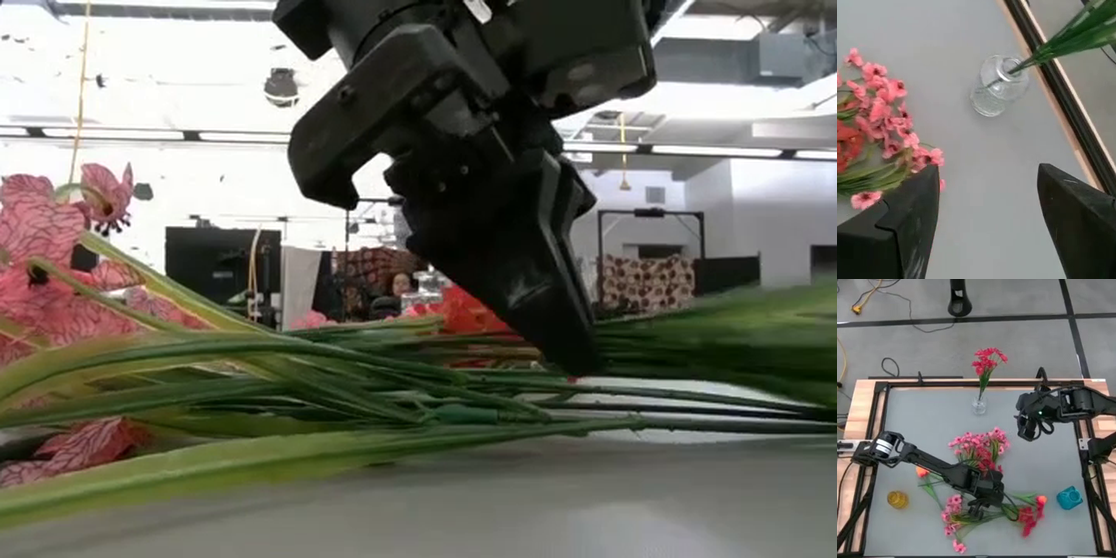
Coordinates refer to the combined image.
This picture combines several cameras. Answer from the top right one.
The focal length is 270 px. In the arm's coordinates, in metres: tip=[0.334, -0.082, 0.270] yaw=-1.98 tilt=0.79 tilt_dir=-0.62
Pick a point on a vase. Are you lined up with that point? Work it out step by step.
Vase: at (1000, 83)
Spot straight below the gripper: (928, 224)
Gap right in the image ≈ 0.078 m
Gap up in the image ≈ 0.174 m
Image right, in the arm's axes = (cos(yaw), sin(yaw)) = (cos(-1.98), sin(-1.98)) = (-0.398, -0.917)
Image up, in the arm's axes = (-sin(yaw), cos(yaw)) = (0.917, -0.398)
Move = gap right · image right + gap up · image up = 0.078 · (-0.398, -0.917) + 0.174 · (0.917, -0.398) = (0.129, -0.141) m
Target = tip + move = (0.334, -0.082) + (0.129, -0.141) = (0.463, -0.223) m
Length of the move = √(0.129² + (-0.141)²) = 0.191 m
Lined up (within 0.02 m)? 0.191 ≥ 0.02, so no
